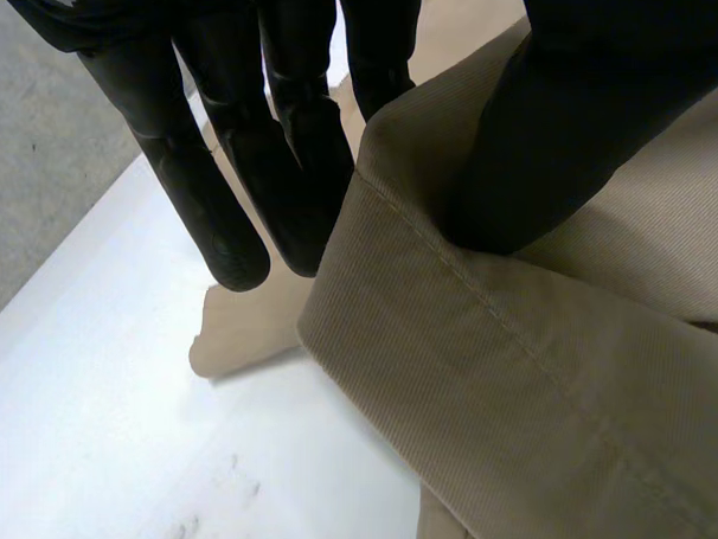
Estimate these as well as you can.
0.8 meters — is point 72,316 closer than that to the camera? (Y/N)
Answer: Y
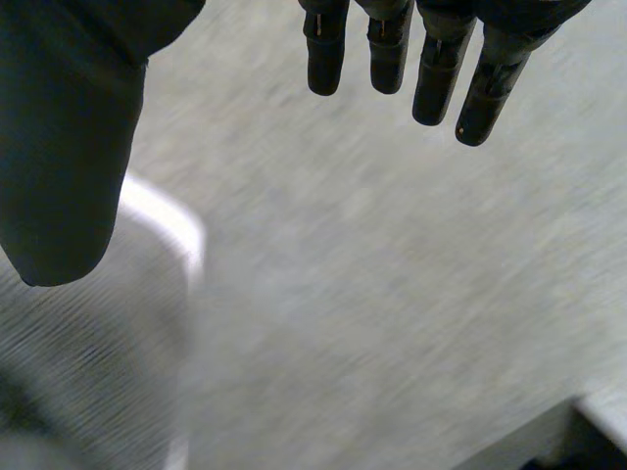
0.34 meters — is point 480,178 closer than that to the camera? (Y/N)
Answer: N
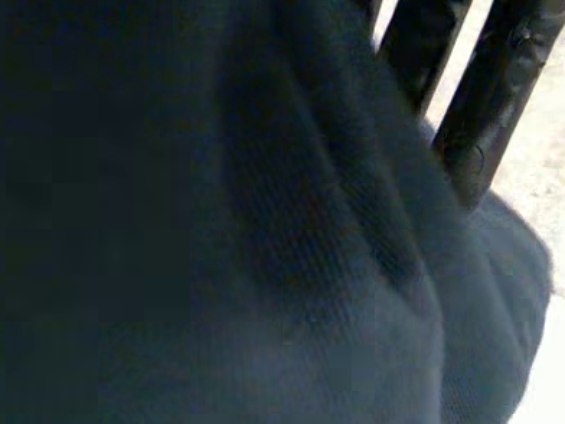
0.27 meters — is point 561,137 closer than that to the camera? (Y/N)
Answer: N
